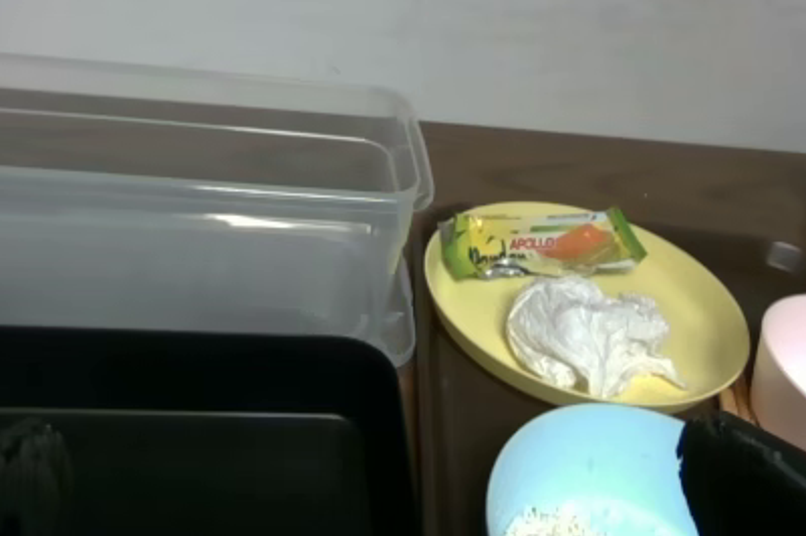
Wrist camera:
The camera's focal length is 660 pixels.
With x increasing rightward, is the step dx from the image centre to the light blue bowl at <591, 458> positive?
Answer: Yes.
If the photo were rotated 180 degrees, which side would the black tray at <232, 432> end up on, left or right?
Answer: Right.
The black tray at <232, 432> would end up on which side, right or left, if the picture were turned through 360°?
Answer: Left.
